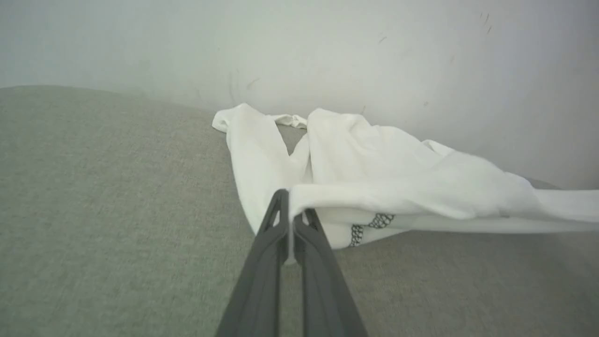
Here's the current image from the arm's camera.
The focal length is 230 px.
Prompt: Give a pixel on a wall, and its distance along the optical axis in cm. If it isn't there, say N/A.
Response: 300,47, 39.2 cm

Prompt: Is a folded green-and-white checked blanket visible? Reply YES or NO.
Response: NO

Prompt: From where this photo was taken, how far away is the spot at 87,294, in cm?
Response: Roughly 12.0 cm.

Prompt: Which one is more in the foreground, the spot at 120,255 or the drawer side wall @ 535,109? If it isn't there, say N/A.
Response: N/A

